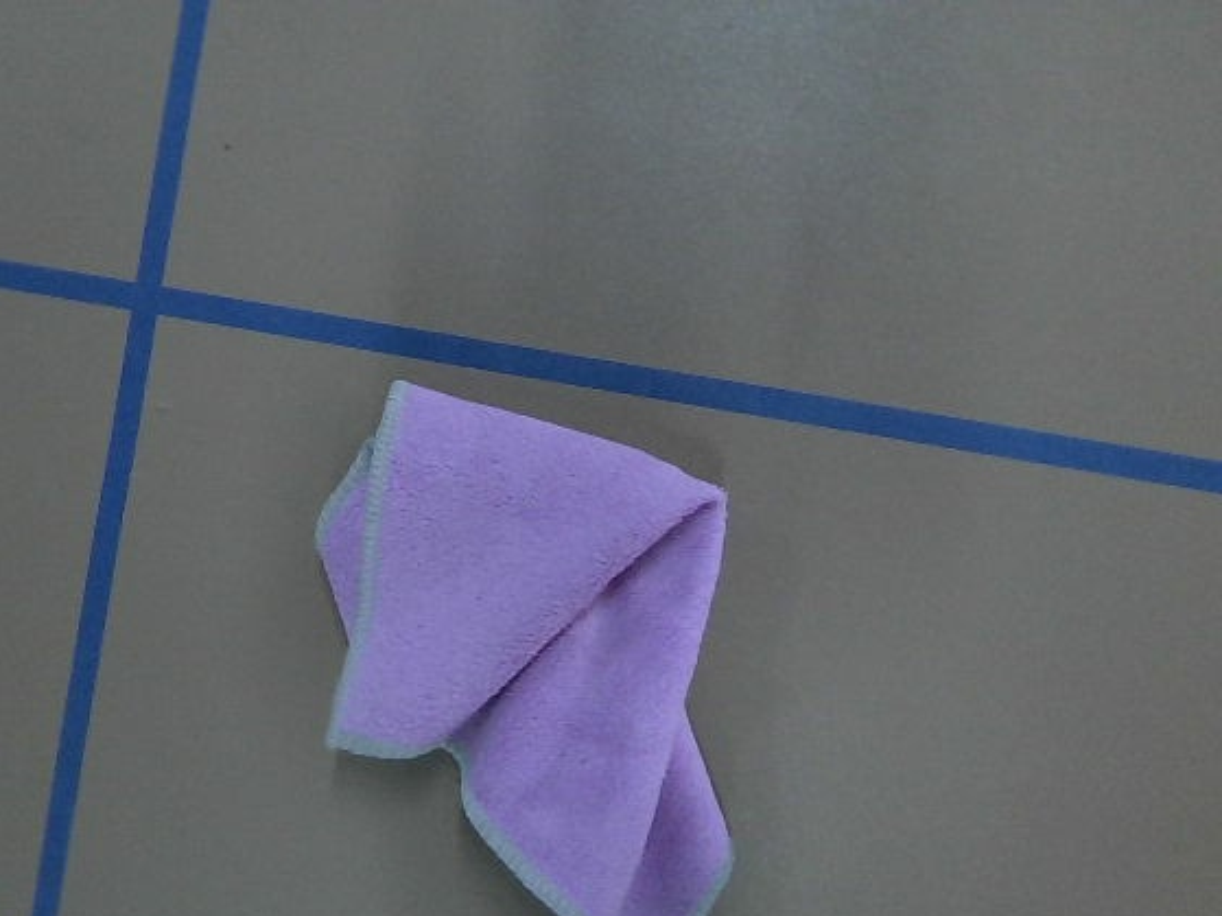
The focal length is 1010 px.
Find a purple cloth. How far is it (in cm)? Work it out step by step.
Position in the image: (519, 562)
Edges: (338, 689), (687, 683)
Size in pixels = sqrt((687 - 338)**2 + (689 - 683)**2) = 349 px
Actual size ~ 11.3 cm
Depth = focal length * actual size / size in pixels = 1010 * 11.3 / 349 = 32.7 cm
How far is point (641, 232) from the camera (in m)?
0.343
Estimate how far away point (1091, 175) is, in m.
0.324
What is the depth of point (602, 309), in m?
0.345
